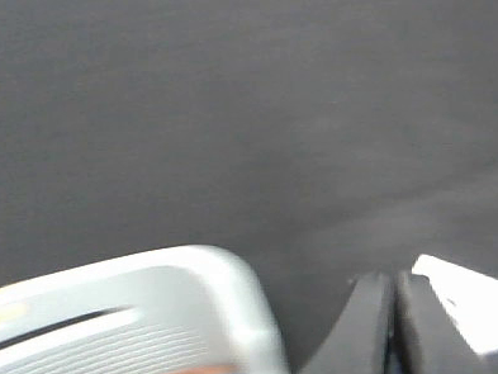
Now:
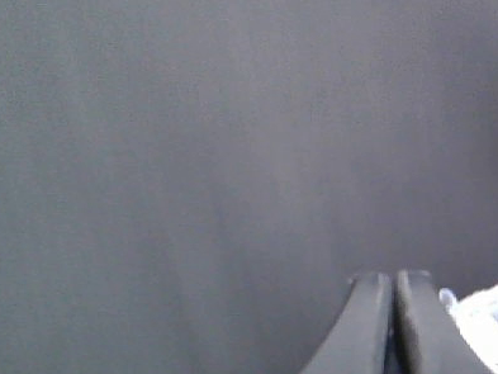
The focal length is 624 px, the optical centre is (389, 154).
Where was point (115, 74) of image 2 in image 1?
[381, 55]
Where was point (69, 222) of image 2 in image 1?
[364, 162]
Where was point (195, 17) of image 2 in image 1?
[434, 12]
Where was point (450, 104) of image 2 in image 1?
out of view
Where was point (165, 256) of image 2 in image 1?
[434, 191]
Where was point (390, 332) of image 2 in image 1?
on the gripper
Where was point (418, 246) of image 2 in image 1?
out of view
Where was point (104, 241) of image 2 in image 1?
[390, 177]
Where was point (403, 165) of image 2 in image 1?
out of view
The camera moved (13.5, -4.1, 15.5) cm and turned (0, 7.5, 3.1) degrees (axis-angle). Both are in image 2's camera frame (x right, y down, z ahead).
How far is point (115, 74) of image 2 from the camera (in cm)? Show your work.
Match in image 1: (381, 55)
Lens distortion: small
Corrected for the turn = (381, 55) rotated by (0, -7.5, -3.1) degrees = (293, 57)
Shift in x = 293 - 115 = 178 px
Pixels from centre = 293 - 389 = -96 px
Depth = (focal length * move right - pixels from centre * move ahead) / shift = (624 * 13.5 - (-96) * 15.5) / 178 = (8424 - (-1488)) / 178 = 9912 / 178 = 55.7 cm
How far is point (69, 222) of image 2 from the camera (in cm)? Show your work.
Match in image 1: (364, 162)
Lens distortion: small
Corrected for the turn = (364, 162) rotated by (0, -7.5, -3.1) degrees = (282, 166)
Shift in x = 282 - 69 = 213 px
Pixels from centre = 282 - 389 = -107 px
Depth = (focal length * move right - pixels from centre * move ahead) / shift = (624 * 13.5 - (-107) * 15.5) / 213 = (8424 - (-1658.5)) / 213 = 10082.5 / 213 = 47.3 cm
